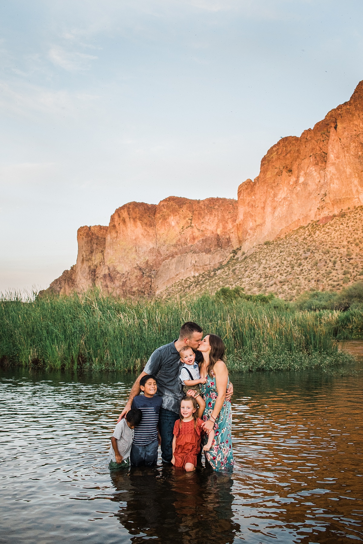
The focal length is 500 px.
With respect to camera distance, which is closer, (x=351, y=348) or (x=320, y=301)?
(x=351, y=348)

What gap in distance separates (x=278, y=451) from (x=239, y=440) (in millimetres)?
708

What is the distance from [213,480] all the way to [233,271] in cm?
5867

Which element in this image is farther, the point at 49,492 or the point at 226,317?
the point at 226,317

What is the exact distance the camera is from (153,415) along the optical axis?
5.09 m

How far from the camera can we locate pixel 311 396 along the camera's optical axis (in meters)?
9.81

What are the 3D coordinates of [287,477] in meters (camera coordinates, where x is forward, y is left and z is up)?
(4.92, -1.04, -2.01)

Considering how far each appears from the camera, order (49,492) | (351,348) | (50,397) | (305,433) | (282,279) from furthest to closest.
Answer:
(282,279)
(351,348)
(50,397)
(305,433)
(49,492)

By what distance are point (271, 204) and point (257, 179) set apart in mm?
6352

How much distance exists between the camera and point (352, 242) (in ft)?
162

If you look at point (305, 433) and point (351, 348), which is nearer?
point (305, 433)

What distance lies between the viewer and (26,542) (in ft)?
11.6

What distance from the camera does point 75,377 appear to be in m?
12.6

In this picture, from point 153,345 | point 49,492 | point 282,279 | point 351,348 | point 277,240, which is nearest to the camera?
point 49,492

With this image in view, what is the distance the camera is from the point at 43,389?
10484 millimetres

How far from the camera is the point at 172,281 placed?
76.0m

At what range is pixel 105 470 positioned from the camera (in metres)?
5.18

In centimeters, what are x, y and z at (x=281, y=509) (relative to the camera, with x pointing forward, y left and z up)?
(413, -82, -195)

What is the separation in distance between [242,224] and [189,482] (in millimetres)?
68249

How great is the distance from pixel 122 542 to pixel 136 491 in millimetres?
961

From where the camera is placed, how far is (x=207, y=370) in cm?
500

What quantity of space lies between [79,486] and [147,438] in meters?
0.80

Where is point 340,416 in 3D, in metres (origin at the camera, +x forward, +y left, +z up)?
(7.84, -2.48, -2.25)
